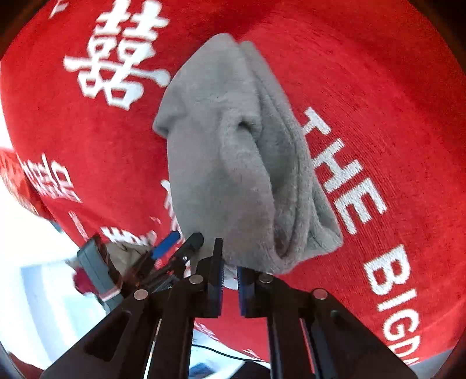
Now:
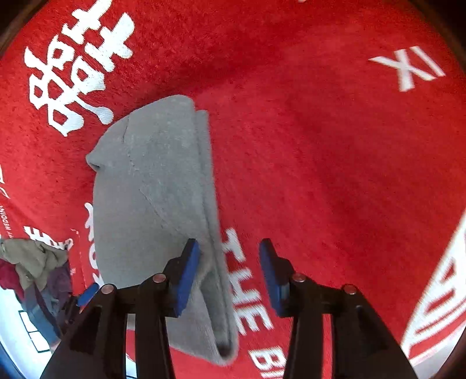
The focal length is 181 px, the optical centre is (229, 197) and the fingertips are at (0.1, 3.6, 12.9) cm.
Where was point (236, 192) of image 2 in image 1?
[300, 77]
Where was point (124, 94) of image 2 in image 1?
[173, 53]
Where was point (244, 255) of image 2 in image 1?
[329, 126]
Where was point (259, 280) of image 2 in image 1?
[355, 147]
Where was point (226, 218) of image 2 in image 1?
[300, 102]
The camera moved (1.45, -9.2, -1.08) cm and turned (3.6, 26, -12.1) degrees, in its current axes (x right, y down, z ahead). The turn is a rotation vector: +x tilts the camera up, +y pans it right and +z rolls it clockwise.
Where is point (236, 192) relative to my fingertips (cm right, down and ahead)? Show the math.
Same point in image 1: (300, 77)
Lens distortion: too large to triangulate
Estimated depth ≈ 18.3 cm
Right of the camera = (x - centre x) · depth / focal length = (236 - 229) · 18.3 / 181 = 0.7 cm
Down from the camera = (y - centre y) · depth / focal length = (192 - 197) · 18.3 / 181 = -0.5 cm
From the fingertips = (right, down, depth) - fingertips = (0.7, -0.5, 18.3) - (0.1, 3.6, 12.9) = (0.6, -4.1, 5.4) cm
Would the fingertips close on that exact spot? no
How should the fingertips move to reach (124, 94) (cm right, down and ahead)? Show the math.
Same point in image 1: (173, 53)
Lens distortion: too large to triangulate
Estimated depth ≈ 17.0 cm
Right of the camera ≈ -13.1 cm
Down from the camera ≈ -12.9 cm
From the fingertips = (right, down, depth) - fingertips = (-13.1, -12.9, 17.0) - (0.1, 3.6, 12.9) = (-13.2, -16.5, 4.1) cm
Would the fingertips close on that exact spot? no
